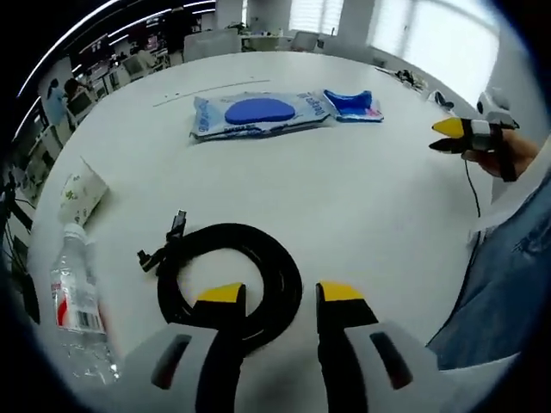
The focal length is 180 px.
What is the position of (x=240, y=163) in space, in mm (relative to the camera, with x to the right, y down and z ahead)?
(-46, -46, 199)

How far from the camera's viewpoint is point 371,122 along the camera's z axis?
0.973ft

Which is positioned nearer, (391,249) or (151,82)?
(391,249)

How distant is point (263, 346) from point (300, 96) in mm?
355

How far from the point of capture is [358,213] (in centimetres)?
17.2

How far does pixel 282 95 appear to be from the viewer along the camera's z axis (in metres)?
0.290

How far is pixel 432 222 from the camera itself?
174 millimetres

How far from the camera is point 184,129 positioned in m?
0.238

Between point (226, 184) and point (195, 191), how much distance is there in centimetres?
3.5

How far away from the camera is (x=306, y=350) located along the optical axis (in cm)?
10.0

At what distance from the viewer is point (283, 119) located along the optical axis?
0.252 m

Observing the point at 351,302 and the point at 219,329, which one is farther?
the point at 351,302

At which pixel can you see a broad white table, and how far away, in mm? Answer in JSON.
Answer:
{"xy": [362, 198], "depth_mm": 184}

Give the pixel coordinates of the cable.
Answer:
[231, 278]

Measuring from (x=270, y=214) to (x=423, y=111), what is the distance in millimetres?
720

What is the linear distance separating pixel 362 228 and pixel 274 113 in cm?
20.5

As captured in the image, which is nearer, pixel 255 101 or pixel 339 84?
pixel 255 101

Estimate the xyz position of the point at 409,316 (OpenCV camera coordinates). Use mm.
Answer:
(119, 104, 112)

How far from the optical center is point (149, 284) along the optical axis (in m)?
0.115
